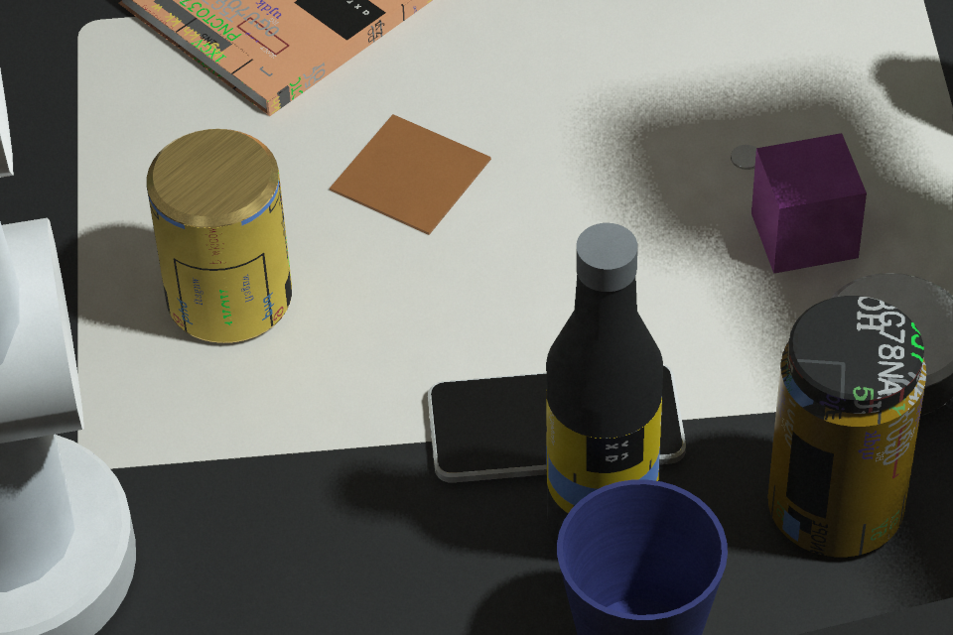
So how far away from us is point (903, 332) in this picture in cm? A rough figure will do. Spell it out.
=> one hundred forty-five centimetres
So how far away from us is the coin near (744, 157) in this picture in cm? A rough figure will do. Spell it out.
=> one hundred seventy-two centimetres
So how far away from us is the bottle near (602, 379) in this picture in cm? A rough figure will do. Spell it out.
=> one hundred forty-two centimetres
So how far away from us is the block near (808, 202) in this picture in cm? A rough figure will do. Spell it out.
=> one hundred sixty-two centimetres
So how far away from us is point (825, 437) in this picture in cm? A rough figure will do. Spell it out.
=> one hundred forty-five centimetres
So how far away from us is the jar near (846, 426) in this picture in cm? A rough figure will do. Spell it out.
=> one hundred forty-four centimetres
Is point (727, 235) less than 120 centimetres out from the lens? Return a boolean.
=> false
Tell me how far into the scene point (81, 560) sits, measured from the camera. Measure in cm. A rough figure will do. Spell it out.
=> one hundred fifty-one centimetres
